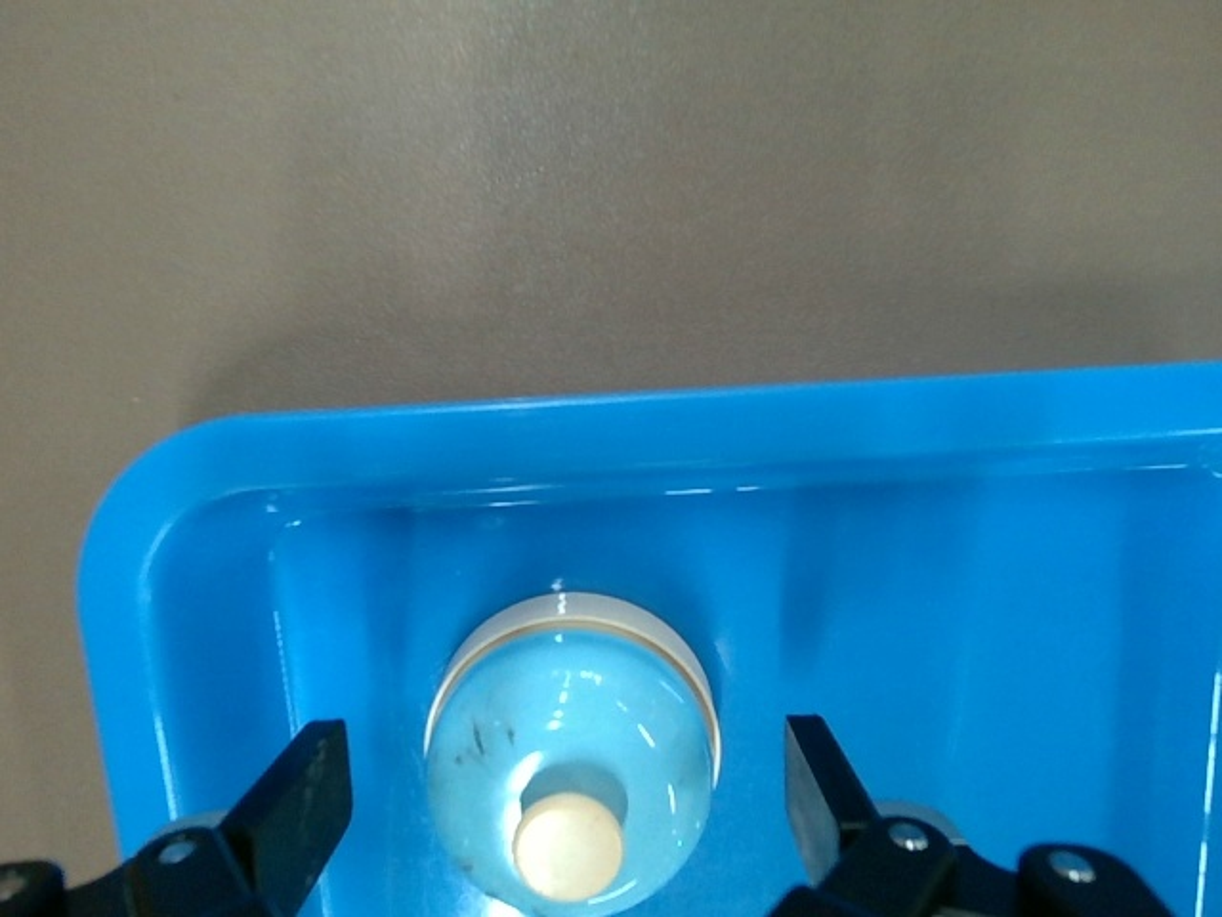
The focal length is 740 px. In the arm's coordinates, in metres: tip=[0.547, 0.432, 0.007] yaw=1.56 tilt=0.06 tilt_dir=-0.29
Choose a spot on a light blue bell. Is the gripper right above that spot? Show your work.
Light blue bell: pixel (571, 736)
Going straight down, the gripper lands at: (566, 730)
Error right in the picture: about 0.004 m
Error up in the picture: about 0.015 m
Picture right, in the arm's axes = (cos(yaw), sin(yaw)) = (cos(1.56), sin(1.56)) = (0.011, 1.000)
Picture up, in the arm's axes = (-sin(yaw), cos(yaw)) = (-1.000, 0.011)
Move = error right * picture right + error up * picture up = 0.004 * (0.011, 1.000) + 0.015 * (-1.000, 0.011) = (-0.015, 0.004) m
New position = tip + move = (0.547, 0.432) + (-0.015, 0.004) = (0.532, 0.436) m
Length of the move = sqrt((-0.015)^2 + 0.004^2) = 0.016 m
Lined up (within 0.02 m)? 0.016 < 0.02, so yes
